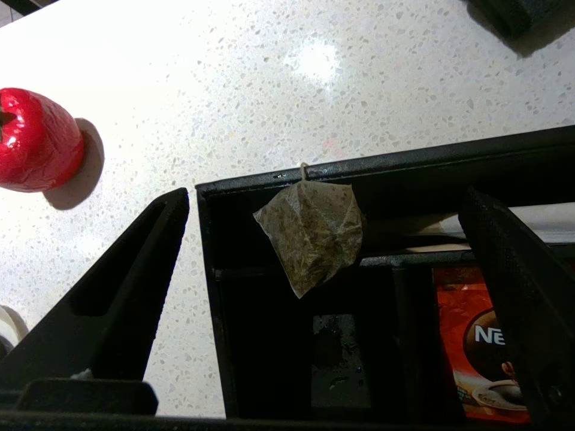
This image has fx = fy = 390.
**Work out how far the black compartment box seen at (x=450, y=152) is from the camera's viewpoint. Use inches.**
about 5 inches

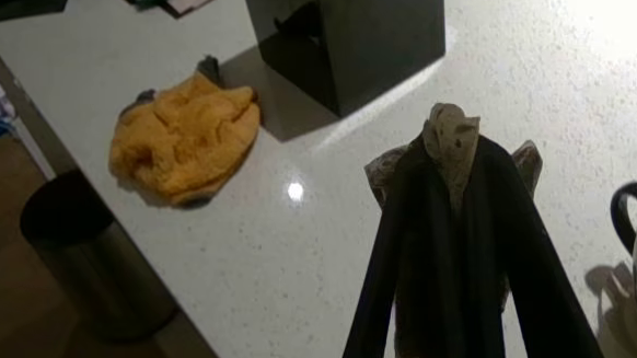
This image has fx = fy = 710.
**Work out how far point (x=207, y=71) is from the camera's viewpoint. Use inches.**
about 28 inches

